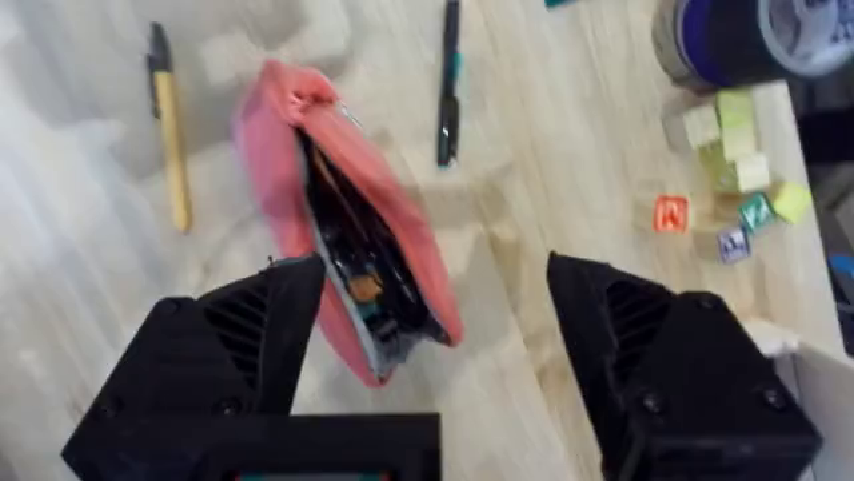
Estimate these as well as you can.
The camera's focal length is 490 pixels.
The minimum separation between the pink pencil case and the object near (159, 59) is 3 centimetres.
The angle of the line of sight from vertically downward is 13 degrees.
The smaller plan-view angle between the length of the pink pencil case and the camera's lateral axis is 66 degrees.
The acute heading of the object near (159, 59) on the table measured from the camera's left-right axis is 87 degrees.
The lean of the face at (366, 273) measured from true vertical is 84 degrees.
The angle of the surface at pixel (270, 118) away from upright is 29 degrees.
